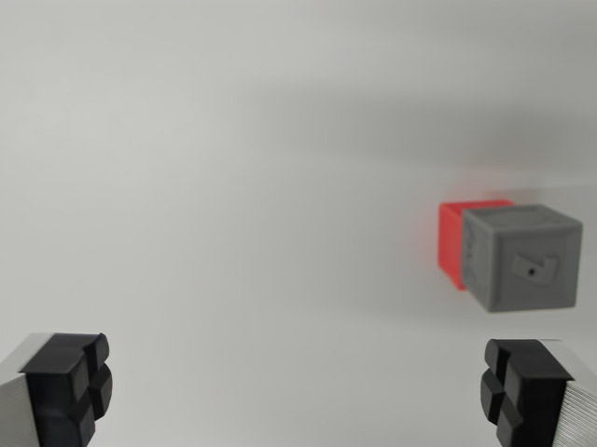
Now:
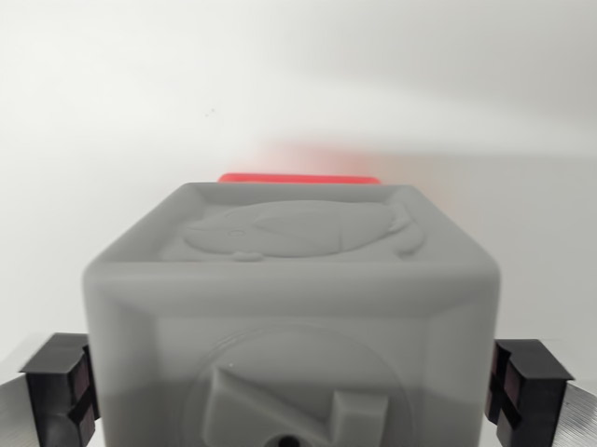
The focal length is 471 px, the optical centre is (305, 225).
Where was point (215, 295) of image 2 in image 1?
[514, 230]
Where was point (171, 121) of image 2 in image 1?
[421, 181]
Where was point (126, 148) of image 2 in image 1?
[402, 193]
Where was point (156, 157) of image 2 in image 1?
[414, 196]
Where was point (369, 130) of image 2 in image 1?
[503, 178]
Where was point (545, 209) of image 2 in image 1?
[577, 205]
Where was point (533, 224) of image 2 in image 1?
[573, 212]
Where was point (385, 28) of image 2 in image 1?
[509, 139]
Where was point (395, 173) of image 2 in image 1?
[514, 195]
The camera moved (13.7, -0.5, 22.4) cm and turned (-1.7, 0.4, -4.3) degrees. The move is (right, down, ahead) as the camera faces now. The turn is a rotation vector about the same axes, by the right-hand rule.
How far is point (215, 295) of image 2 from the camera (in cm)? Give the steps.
Same point in image 1: (514, 230)
Lens distortion: small
Without the rotation = (514, 230) rotated by (1.7, -0.4, 4.3) degrees = (510, 232)
Disparity in x = 510 - 215 = 295 px
Pixels from centre = 510 - 305 = 205 px
Depth = (focal length · move right - pixels from centre · move ahead) / disparity = (471 · 13.7 - 205 · 22.4) / 295 = (6452.7 - 4592) / 295 = 1860.7 / 295 = 6.3 cm
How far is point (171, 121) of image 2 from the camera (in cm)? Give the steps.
Same point in image 1: (421, 181)
Lens distortion: small
Without the rotation = (421, 181) rotated by (1.7, -0.4, 4.3) degrees = (421, 176)
Disparity in x = 421 - 171 = 250 px
Pixels from centre = 421 - 305 = 116 px
Depth = (focal length · move right - pixels from centre · move ahead) / disparity = (471 · 13.7 - 116 · 22.4) / 250 = (6452.7 - 2598.4) / 250 = 3854.3 / 250 = 15.4 cm
